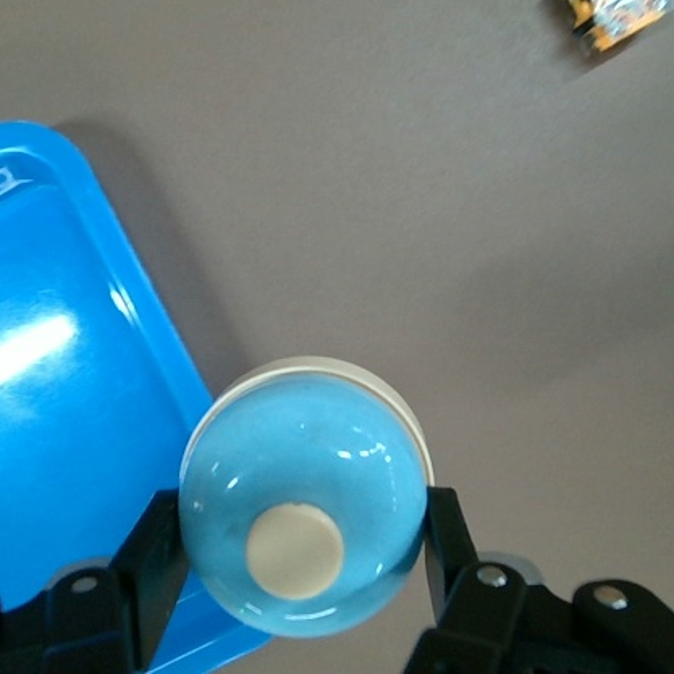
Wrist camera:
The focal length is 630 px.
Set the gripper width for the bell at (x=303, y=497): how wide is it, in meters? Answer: 0.055
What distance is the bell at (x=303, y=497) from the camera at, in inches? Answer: 5.0
